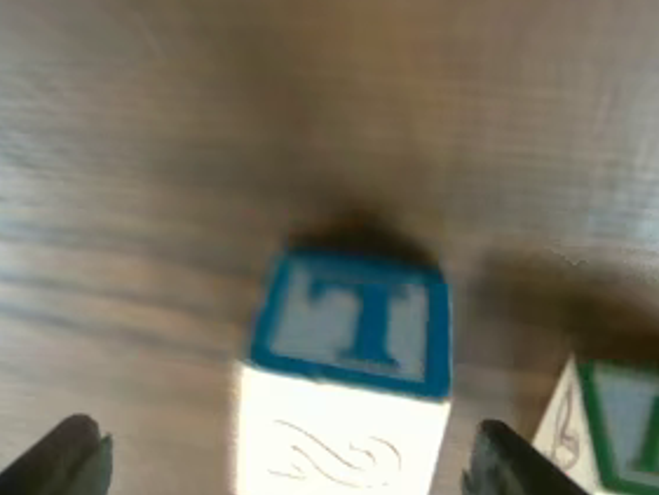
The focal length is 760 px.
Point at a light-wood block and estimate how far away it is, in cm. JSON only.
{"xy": [343, 371], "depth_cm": 10.7}
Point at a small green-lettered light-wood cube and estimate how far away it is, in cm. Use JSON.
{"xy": [650, 437], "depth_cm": 11.9}
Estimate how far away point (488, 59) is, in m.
0.109
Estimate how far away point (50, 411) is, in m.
0.165
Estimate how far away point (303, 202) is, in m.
0.127
